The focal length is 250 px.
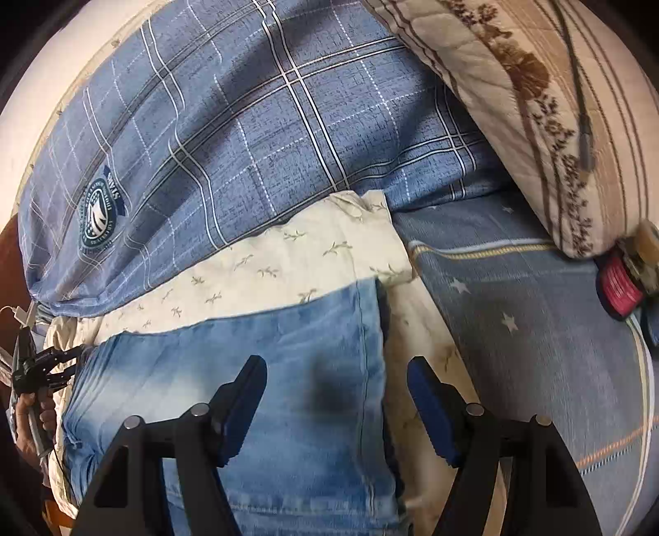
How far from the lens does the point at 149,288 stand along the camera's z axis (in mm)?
294

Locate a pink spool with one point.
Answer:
[618, 285]

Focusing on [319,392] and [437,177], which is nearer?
[319,392]

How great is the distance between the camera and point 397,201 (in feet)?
0.804

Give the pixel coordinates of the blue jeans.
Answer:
[255,351]

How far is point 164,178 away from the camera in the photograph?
0.242m

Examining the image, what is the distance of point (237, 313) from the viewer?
0.201 m

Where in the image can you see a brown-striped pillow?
(536, 103)

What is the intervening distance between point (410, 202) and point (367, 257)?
10.8 cm

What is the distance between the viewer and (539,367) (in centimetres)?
12.4

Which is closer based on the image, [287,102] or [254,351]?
[254,351]

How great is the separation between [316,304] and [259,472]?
123 mm

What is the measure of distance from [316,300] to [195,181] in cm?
21.7

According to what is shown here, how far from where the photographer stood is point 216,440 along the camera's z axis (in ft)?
0.208

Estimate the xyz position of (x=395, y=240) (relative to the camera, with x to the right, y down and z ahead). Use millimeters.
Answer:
(45, -35, 176)

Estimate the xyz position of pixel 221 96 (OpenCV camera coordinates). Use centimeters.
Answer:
(-12.2, -21.3, 19.8)

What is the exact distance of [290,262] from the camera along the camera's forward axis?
0.665ft

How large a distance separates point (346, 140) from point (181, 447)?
0.266 m

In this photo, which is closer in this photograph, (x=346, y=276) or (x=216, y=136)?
(x=346, y=276)

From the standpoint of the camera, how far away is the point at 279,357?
0.168m

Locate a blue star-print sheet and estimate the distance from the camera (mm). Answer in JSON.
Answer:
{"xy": [515, 309], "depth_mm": 151}

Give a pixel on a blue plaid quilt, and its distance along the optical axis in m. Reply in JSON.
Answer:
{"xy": [247, 124], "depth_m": 0.221}
